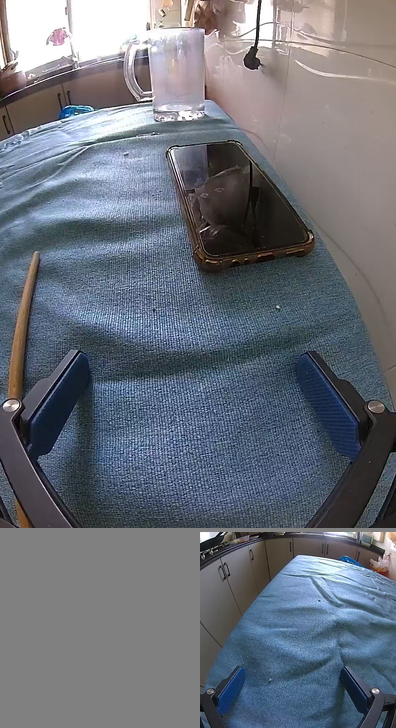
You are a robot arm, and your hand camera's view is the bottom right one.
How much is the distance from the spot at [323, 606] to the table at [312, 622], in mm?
Approx. 44 millimeters.
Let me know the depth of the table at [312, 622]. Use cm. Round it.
Approx. 16 centimeters.
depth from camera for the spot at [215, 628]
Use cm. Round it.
Approx. 70 centimeters.
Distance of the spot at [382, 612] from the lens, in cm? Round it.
Approx. 18 centimeters.
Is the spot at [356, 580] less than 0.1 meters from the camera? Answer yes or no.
No.
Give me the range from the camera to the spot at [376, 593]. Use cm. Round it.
Approx. 23 centimeters.
